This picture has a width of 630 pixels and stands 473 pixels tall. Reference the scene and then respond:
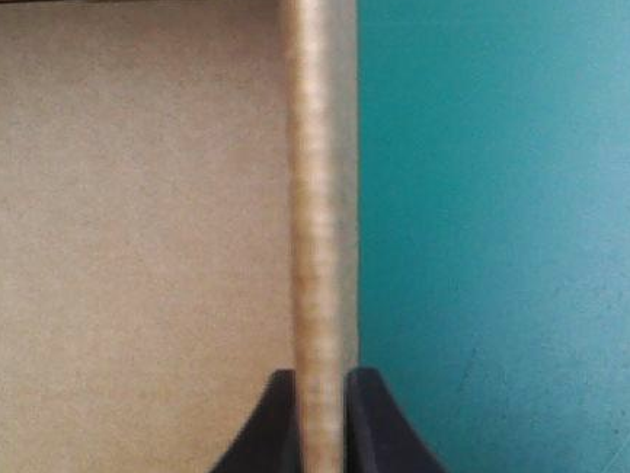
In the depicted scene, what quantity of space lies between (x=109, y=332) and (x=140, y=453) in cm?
3.2

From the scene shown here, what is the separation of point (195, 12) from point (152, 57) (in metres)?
0.016

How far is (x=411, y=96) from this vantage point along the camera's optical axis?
0.488m

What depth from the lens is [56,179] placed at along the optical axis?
187 mm

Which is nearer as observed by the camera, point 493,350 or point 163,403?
point 163,403

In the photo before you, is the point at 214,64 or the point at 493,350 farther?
the point at 493,350

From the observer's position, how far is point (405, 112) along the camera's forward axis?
1.588 feet

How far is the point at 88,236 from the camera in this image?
18.6 cm

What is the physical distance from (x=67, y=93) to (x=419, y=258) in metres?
0.284

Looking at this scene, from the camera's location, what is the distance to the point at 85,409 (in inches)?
7.38

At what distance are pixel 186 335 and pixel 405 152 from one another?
0.313m

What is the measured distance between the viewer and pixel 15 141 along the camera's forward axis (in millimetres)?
188

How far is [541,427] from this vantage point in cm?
36.6

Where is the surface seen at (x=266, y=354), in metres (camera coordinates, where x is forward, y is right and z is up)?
(0.180, -0.012, -0.029)

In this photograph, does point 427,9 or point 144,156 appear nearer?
point 144,156

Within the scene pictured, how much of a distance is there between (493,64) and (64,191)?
0.353m

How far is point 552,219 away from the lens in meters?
0.411

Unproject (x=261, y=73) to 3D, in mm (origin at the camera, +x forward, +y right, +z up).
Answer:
(179, -13, 41)

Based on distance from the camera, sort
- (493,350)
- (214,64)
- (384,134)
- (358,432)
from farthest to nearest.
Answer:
1. (384,134)
2. (493,350)
3. (214,64)
4. (358,432)

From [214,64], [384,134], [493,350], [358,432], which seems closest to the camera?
[358,432]

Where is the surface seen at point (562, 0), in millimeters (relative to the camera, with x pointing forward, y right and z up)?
(471, 162, 154)

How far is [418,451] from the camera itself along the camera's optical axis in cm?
9.3

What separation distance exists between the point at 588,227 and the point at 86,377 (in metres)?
0.303
